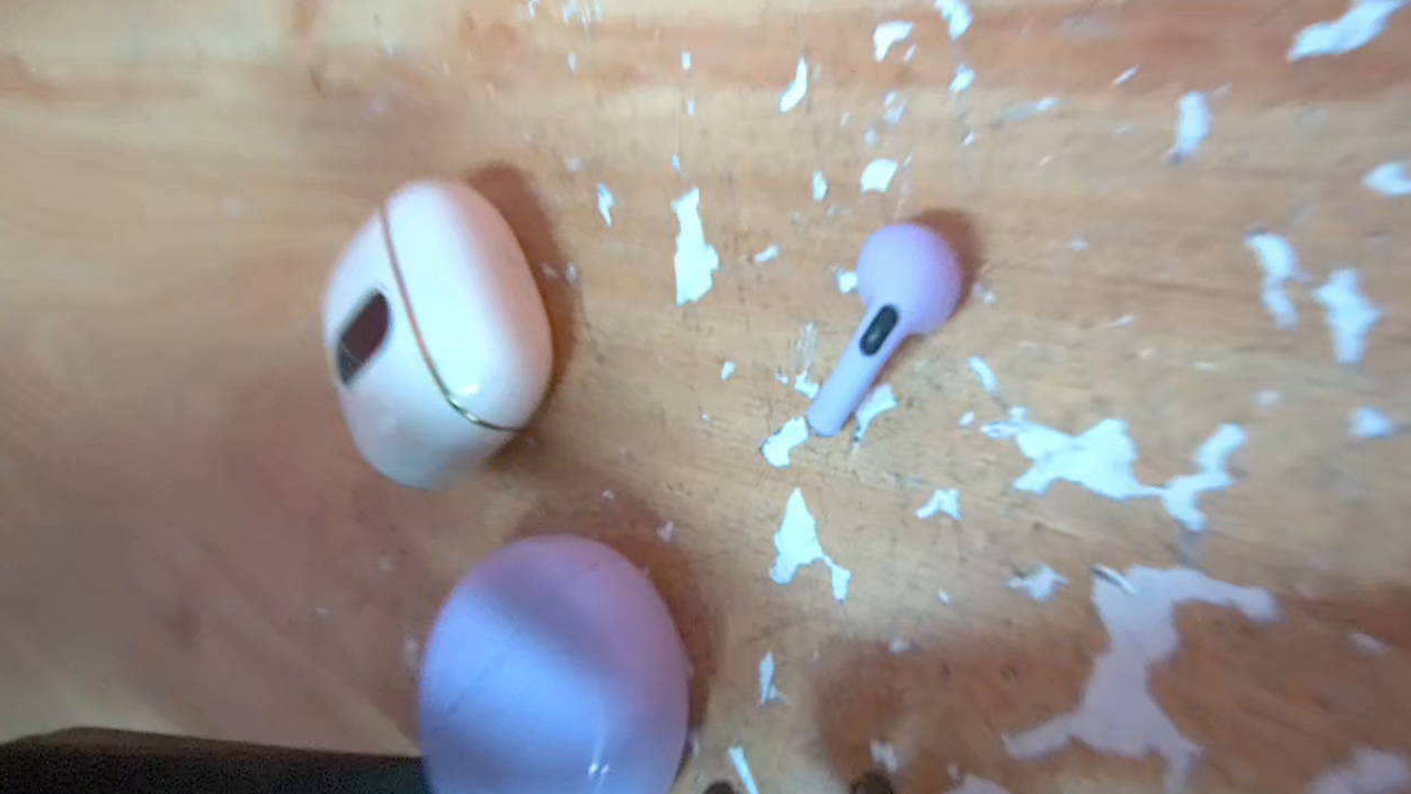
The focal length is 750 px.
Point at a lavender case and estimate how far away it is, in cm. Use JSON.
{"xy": [552, 703], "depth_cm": 11.1}
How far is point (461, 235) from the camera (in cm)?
14.0
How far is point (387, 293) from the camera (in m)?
0.140
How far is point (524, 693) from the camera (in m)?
0.113
